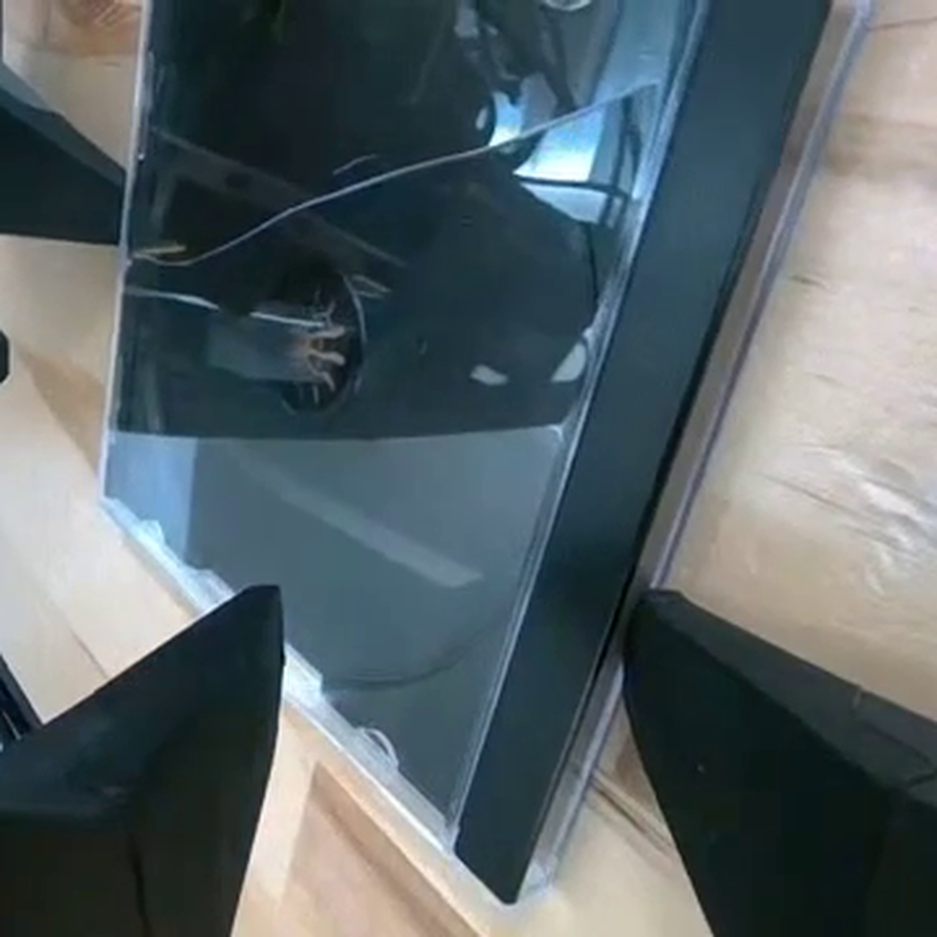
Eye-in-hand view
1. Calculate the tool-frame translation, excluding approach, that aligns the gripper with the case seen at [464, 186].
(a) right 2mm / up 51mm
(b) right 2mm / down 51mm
a
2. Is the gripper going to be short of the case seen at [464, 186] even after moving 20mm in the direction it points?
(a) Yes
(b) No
a
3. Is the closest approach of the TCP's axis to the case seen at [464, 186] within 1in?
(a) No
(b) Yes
a
